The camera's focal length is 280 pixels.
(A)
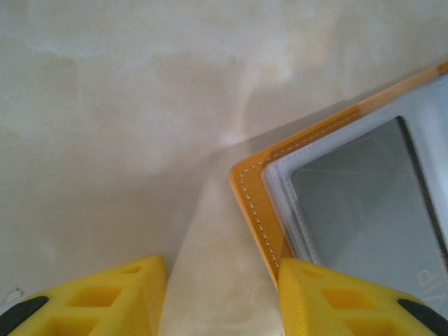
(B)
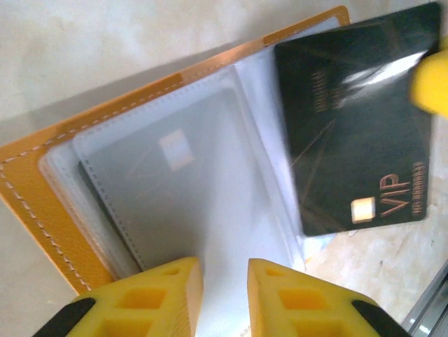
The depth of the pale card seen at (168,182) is 89 mm.
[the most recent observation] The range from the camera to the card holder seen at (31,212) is 74 mm.
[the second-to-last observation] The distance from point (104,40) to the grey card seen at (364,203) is 107 mm.
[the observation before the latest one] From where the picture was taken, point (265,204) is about 93 mm away.
